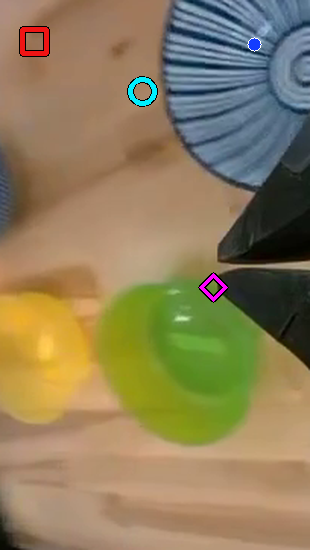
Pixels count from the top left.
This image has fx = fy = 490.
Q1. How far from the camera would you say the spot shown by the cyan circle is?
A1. around 33.2 centimetres

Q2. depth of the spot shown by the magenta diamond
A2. around 33.9 centimetres

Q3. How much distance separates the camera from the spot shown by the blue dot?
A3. around 27.0 centimetres

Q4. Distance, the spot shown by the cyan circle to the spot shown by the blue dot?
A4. around 8.7 centimetres

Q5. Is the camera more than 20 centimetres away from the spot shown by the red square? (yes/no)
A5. yes

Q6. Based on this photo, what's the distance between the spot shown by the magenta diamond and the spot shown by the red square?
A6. around 22.1 centimetres

